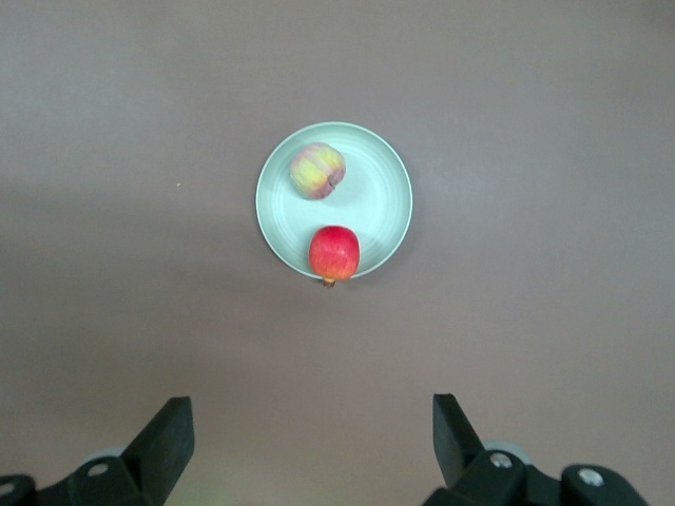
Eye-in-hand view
Question: Report the depth value at the point at <548, 448>. Reply in plain English.
Answer: The distance from the camera to the point at <548, 448> is 64.4 cm.

Question: The point at <314, 345> is it farther from camera than the blushed peach @ <317, 170>?
Answer: Yep.

Question: How much distance lies between the red pomegranate-like fruit @ <334, 253> and the blushed peach @ <317, 170>, point to point? Reply in plain English.
Answer: In the real scene, the red pomegranate-like fruit @ <334, 253> and the blushed peach @ <317, 170> are separated by 11.2 cm, point to point.

Question: For this image, determine the depth of the red pomegranate-like fruit @ <334, 253>. Reply in plain English.
Answer: The camera sees the red pomegranate-like fruit @ <334, 253> at a depth of 54.9 cm.

Question: Checking: how far is the pale green plate @ <388, 195> from my camera right now? Reply in plain English.
Answer: Relative to the camera, the pale green plate @ <388, 195> sits at a depth of 60.0 cm.

Question: What depth would a depth sensor at the camera report for the point at <518, 58>? Reply in plain English.
Answer: Seen from the camera, the point at <518, 58> lies at a depth of 57.5 cm.

